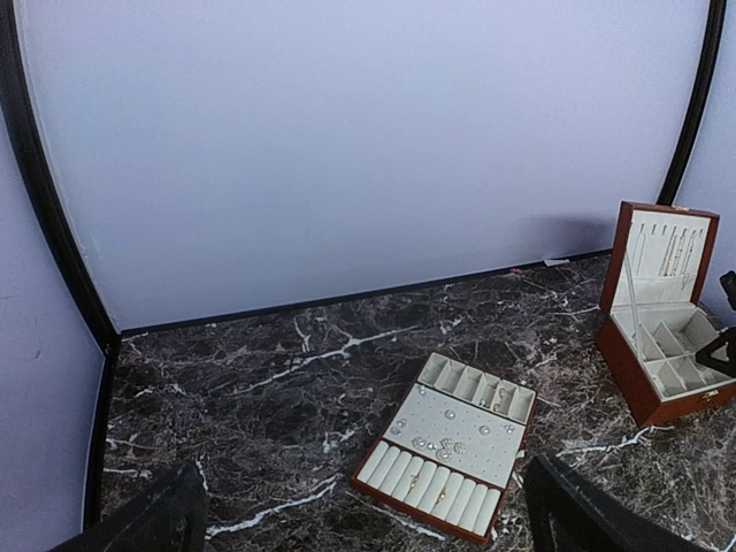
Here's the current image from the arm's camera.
distance camera the surface at 560,36
In m, please. Answer in a sentence.
The surface at 560,36 sits about 0.469 metres away.

How far off is the surface at 219,99 from whoever took this picture in m? Tell me briefly.
Somewhere near 0.422 metres.

Range to the surface at 636,353 in m? Answer in a sentence.
Its depth is about 0.452 metres.

dist the surface at 636,353 to the surface at 219,99 in m? Tell me briefly.
Estimated: 0.644 metres.

Can you measure the surface at 560,36 to the surface at 634,434 in m? Answer in a sentence.
I'd say 0.585 metres.

Which is the far one, the surface at 201,242 or the surface at 235,438? Answer in a sentence.
I'd go with the surface at 201,242.

